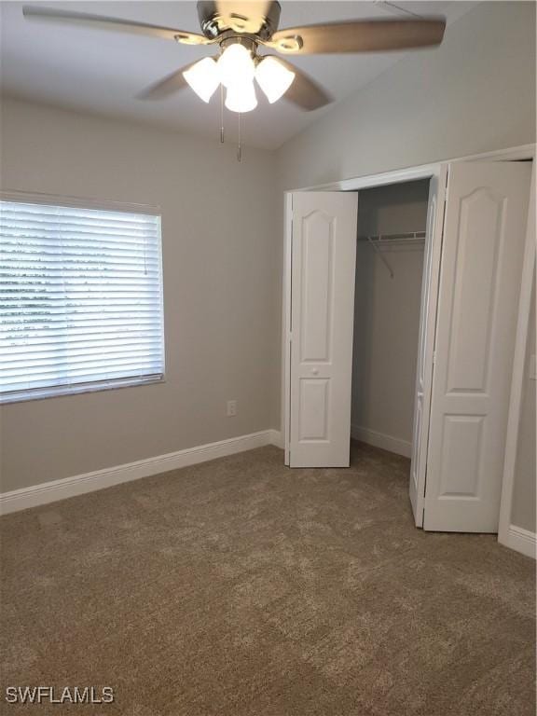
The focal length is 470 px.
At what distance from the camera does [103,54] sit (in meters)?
2.48

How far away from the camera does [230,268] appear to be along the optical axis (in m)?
3.92

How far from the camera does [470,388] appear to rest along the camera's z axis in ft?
8.89

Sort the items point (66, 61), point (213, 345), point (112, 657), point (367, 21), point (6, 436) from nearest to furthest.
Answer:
point (367, 21) → point (112, 657) → point (66, 61) → point (6, 436) → point (213, 345)

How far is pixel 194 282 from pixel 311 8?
76.7 inches

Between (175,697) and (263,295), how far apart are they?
3051 millimetres

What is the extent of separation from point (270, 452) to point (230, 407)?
536 mm

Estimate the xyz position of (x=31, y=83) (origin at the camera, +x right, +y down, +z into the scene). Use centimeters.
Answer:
(-133, -154, 264)

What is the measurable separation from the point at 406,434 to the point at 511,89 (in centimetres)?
263

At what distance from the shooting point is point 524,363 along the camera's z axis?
2.53 metres

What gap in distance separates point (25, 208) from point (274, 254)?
6.51 feet

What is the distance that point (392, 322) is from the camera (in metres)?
4.09

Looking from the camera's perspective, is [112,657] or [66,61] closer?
[112,657]

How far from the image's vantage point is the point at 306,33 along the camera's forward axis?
60.8 inches

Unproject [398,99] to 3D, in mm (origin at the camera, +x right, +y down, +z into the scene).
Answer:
(845, -1681, 3061)

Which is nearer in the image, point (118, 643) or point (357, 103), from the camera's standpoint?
point (118, 643)

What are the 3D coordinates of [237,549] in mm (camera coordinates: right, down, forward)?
(-176, 1081, 2658)

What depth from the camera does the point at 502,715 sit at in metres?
1.67

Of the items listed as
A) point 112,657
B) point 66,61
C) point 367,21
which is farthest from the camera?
point 66,61

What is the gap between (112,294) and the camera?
3344 millimetres

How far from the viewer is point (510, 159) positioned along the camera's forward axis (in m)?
2.54

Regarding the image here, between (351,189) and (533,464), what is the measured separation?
2195 millimetres
